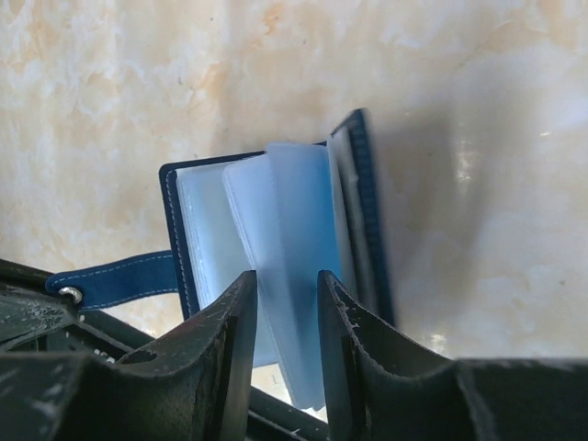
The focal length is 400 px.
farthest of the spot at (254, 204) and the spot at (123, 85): spot at (123, 85)
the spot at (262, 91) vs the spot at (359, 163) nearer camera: spot at (359, 163)
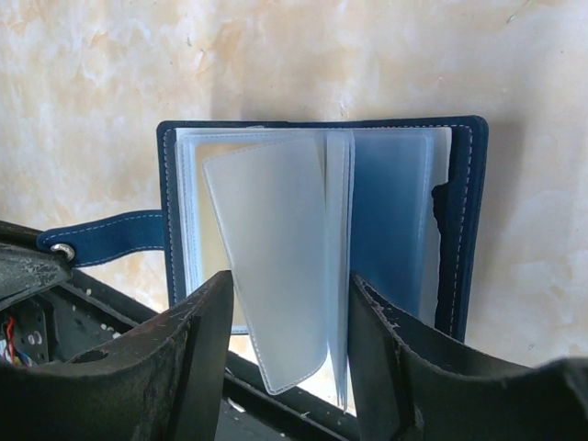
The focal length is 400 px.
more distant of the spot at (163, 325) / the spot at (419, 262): spot at (419, 262)
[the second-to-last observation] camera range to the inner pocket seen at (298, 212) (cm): 15
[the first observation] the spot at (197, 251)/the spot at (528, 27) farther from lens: spot at (197, 251)
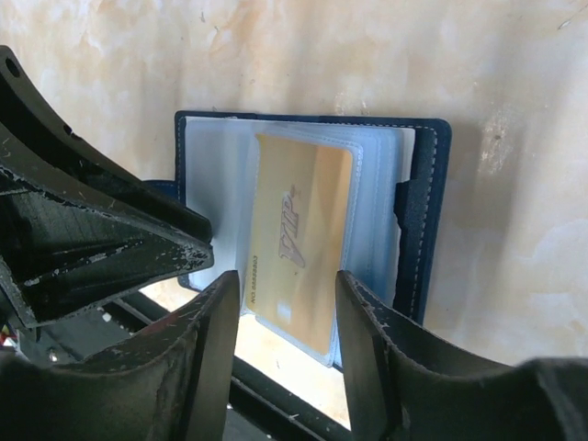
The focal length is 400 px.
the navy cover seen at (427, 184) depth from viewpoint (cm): 14
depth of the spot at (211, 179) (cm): 21
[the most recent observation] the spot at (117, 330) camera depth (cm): 30
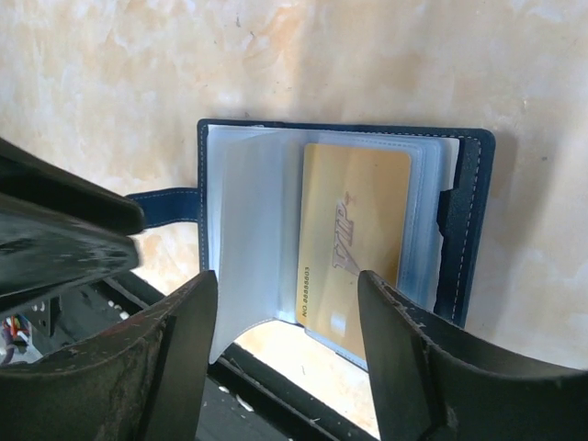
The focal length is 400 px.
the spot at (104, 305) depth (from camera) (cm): 32
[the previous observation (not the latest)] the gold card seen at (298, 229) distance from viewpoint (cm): 17
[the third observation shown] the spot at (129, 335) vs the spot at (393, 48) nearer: spot at (393, 48)
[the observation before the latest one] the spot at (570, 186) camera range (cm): 13
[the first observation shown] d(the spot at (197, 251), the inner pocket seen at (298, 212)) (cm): 6
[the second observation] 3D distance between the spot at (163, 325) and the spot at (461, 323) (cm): 11
